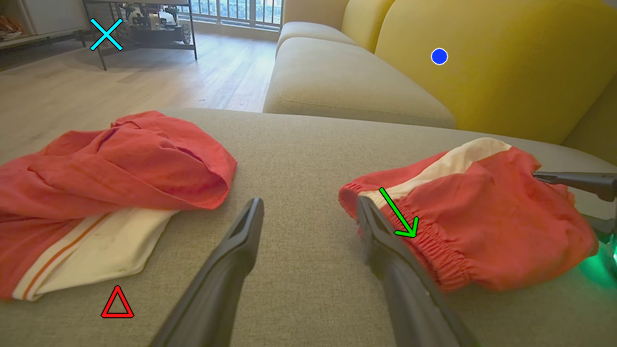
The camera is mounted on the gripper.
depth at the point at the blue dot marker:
80 centimeters
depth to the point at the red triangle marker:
16 centimeters
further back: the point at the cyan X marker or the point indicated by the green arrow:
The point at the cyan X marker
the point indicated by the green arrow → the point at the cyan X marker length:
271 centimeters
